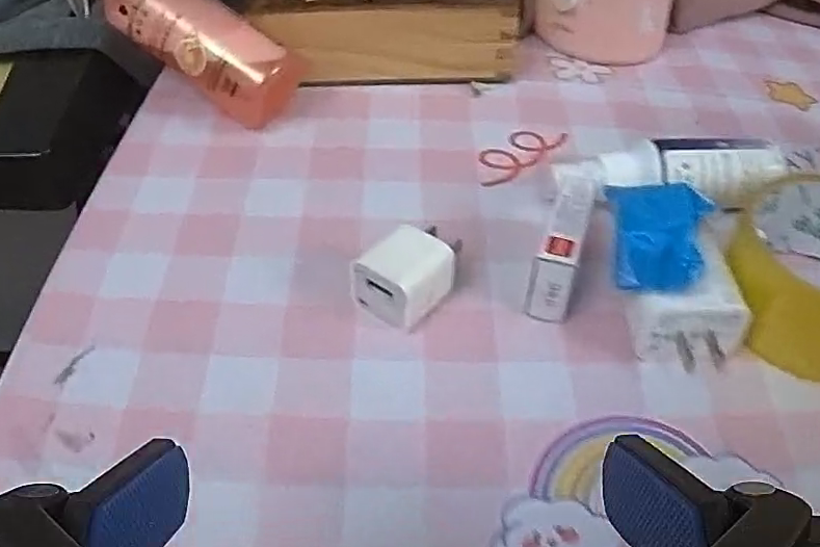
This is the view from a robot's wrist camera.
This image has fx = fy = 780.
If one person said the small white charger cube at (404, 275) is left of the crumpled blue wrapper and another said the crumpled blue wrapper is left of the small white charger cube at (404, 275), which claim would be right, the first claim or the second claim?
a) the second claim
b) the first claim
b) the first claim

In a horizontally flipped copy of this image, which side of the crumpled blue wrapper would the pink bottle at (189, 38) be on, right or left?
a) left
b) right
b) right

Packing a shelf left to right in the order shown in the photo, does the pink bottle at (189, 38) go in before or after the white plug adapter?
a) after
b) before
b) before

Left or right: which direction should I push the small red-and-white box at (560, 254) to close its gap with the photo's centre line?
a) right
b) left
b) left

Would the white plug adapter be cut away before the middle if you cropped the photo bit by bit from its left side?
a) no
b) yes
a) no

